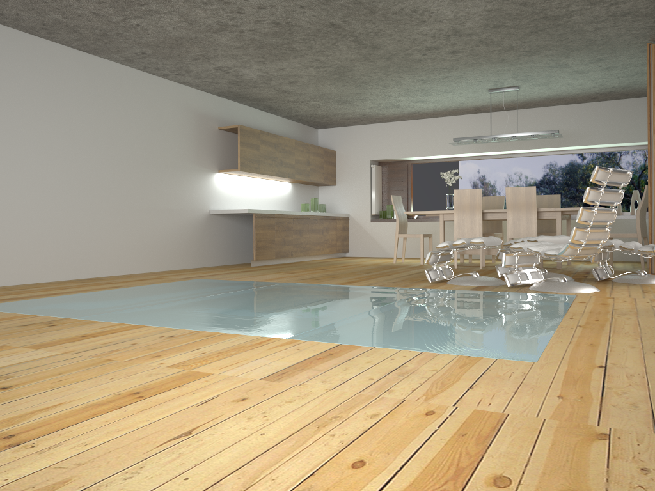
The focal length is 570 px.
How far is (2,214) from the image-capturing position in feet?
17.4

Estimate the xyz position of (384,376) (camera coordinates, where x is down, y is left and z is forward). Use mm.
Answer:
(512, -195, 1954)

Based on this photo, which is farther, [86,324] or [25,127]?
[25,127]

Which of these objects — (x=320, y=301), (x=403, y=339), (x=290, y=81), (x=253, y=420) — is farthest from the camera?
(x=290, y=81)

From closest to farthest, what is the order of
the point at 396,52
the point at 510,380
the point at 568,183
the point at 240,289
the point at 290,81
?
the point at 510,380 → the point at 240,289 → the point at 396,52 → the point at 290,81 → the point at 568,183

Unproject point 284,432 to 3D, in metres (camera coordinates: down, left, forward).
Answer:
(0.51, 0.11, 1.42)

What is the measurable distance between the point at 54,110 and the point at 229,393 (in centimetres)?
504

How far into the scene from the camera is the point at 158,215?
7.10m

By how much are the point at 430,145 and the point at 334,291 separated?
19.4ft

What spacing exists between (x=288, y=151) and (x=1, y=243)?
15.8 feet

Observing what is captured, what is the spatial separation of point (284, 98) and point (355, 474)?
7583 millimetres

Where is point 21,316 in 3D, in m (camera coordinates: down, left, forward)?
(0.53, 1.83, 3.40)

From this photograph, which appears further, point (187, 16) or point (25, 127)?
point (25, 127)

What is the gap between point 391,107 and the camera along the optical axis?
904cm

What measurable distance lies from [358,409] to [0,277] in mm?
4825

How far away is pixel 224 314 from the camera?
344cm

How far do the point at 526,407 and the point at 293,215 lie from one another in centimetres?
732

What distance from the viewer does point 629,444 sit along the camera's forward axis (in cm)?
133

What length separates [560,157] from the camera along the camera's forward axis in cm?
936

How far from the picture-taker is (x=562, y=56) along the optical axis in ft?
21.0

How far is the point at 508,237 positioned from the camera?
23.0ft

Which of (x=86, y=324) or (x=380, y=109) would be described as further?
(x=380, y=109)

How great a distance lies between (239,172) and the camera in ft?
27.1
